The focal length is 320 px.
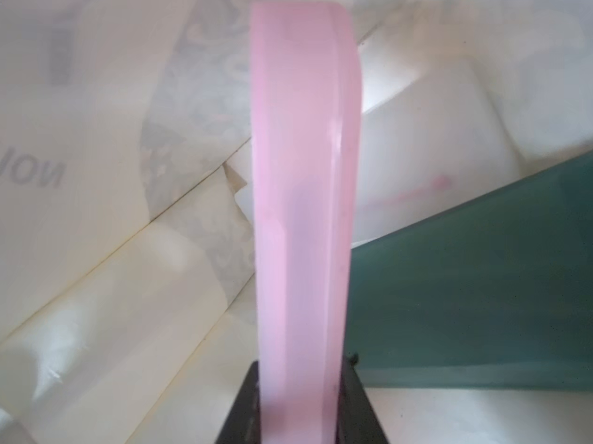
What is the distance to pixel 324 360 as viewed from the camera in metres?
0.07

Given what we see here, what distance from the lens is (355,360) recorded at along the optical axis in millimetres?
225

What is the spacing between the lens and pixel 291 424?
0.08 meters

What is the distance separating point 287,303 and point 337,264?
14 mm

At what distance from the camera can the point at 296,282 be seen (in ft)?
0.23

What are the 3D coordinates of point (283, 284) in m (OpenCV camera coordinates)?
(-0.003, 0.012, 0.070)

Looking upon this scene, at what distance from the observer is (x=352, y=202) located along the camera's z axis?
0.07 m

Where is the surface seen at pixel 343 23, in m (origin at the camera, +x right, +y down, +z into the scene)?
(0.009, -0.036, 0.059)

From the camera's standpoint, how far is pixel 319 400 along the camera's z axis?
0.256 feet

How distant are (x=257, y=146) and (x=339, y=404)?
63mm

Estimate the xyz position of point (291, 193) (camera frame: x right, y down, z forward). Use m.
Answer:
(-0.001, -0.006, 0.063)

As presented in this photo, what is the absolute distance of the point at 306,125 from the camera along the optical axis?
0.191ft

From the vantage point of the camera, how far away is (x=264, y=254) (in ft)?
0.22

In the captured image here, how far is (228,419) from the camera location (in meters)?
0.07
